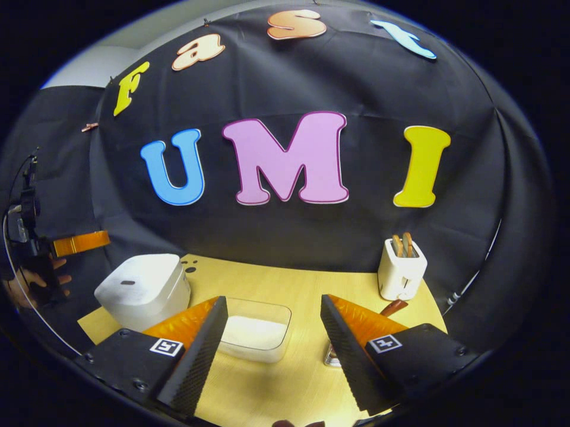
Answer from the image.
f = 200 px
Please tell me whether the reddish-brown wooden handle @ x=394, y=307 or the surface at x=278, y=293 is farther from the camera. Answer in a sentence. The surface at x=278, y=293 is more distant.
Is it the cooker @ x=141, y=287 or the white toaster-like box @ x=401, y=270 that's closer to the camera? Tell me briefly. Closer: the cooker
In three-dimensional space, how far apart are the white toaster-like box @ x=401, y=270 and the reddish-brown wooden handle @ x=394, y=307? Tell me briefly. Roughly 8.4 inches in a straight line.
